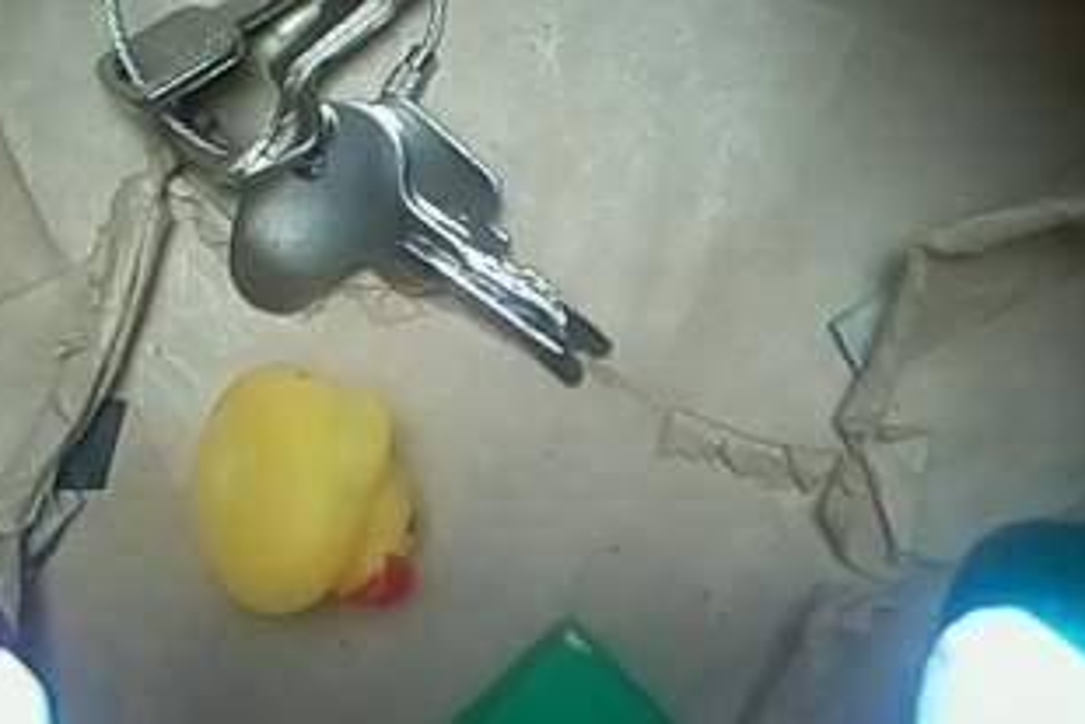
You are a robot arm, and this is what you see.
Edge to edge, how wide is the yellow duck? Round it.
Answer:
1 inch
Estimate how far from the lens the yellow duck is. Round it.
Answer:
6 inches
